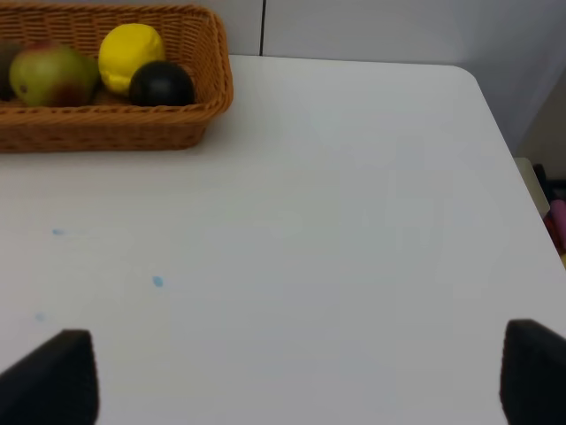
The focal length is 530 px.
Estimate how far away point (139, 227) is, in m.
0.482
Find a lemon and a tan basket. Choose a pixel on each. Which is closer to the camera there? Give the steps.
Lemon: at (133, 44), depth ≈ 53.6 cm
Tan basket: at (110, 124), depth ≈ 47.8 cm
Comparison: 47.8 < 53.6
Answer: tan basket
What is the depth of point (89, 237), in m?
0.469
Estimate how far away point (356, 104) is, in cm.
63.7
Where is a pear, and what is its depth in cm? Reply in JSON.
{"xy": [51, 74], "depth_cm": 49.6}
